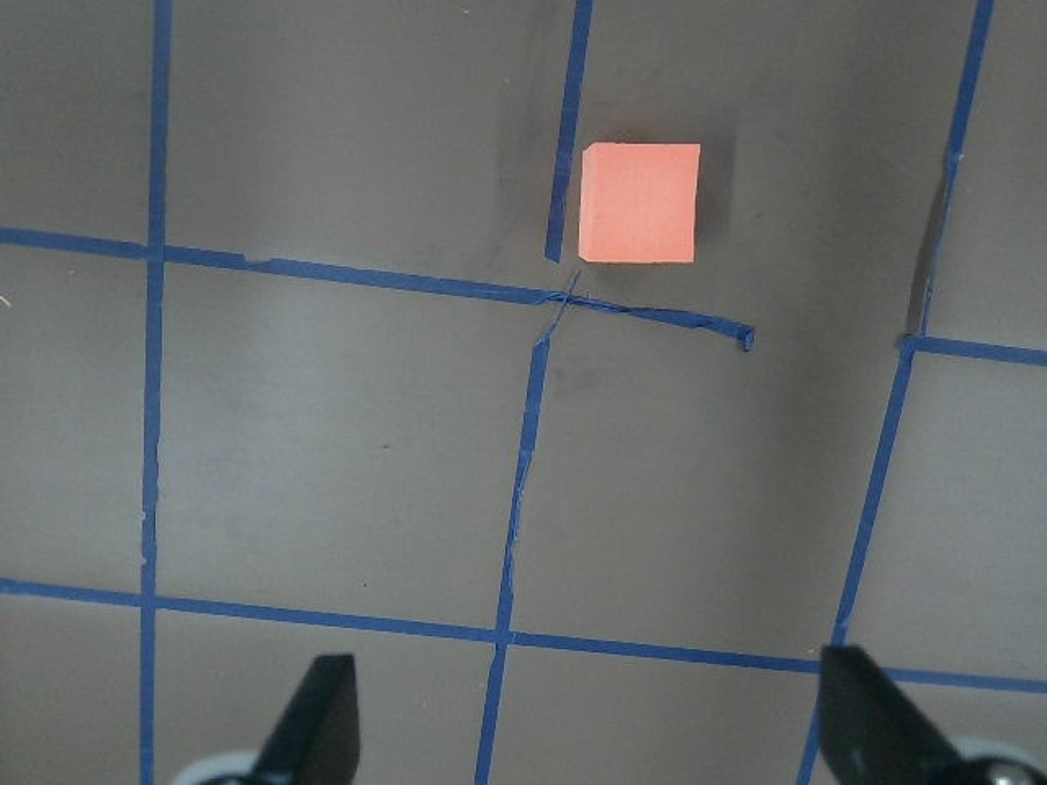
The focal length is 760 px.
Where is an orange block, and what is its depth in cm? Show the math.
Pixel: (638, 187)
Edges: (638, 263), (640, 145)
Apparent span = √((640 - 638)² + (263 - 145)²) = 118 px
Actual span ≈ 6.3 cm
Depth = focal length × actual span / apparent span = 760 × 6.3 / 118 = 40.6 cm
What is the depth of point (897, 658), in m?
0.542
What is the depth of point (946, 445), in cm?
50.9
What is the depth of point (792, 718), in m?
0.550
